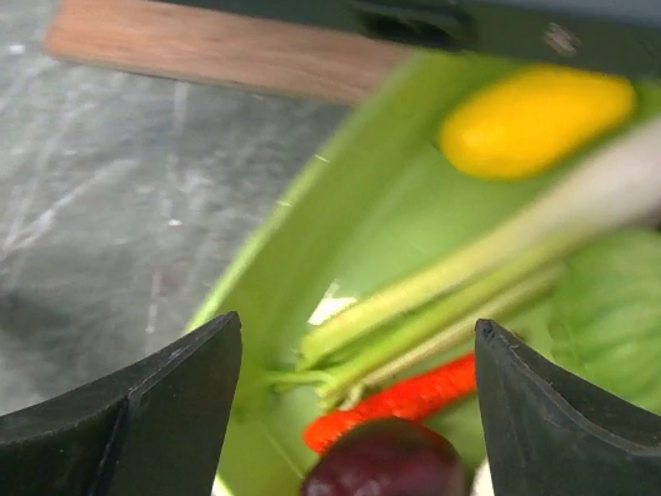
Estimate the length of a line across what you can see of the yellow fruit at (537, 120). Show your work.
Actual size ≈ 6.0 cm
Edge pixels: (513, 75), (560, 161)
Apparent size = √((560 − 513)² + (161 − 75)²) = 98 px
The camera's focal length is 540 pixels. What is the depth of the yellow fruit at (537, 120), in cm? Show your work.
Distance = focal length × actual size / apparent size = 540 × 6.0 / 98 = 33.1 cm
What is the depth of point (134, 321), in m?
0.415
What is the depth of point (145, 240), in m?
0.431
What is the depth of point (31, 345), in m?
0.428
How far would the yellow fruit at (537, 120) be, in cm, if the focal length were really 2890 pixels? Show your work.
Distance = focal length × actual size / apparent size = 2890 × 6.0 / 98 = 176.9 cm
